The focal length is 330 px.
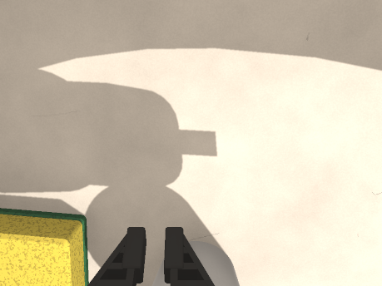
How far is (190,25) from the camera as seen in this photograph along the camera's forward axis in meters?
0.169

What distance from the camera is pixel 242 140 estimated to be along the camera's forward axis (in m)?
0.187

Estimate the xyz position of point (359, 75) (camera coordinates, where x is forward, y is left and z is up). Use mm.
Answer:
(173, -87, 36)

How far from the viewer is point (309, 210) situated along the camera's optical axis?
19.7 centimetres

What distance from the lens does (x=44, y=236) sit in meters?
0.181

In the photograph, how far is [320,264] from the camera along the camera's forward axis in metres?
0.208

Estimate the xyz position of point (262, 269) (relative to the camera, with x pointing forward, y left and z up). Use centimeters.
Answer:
(21.1, -4.4, -7.8)

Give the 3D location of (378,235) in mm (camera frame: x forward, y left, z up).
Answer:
(199, -109, -53)

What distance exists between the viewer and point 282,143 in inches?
7.31

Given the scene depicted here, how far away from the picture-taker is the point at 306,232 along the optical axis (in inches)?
7.94

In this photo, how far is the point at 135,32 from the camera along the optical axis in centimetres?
17.1

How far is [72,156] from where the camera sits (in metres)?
0.195
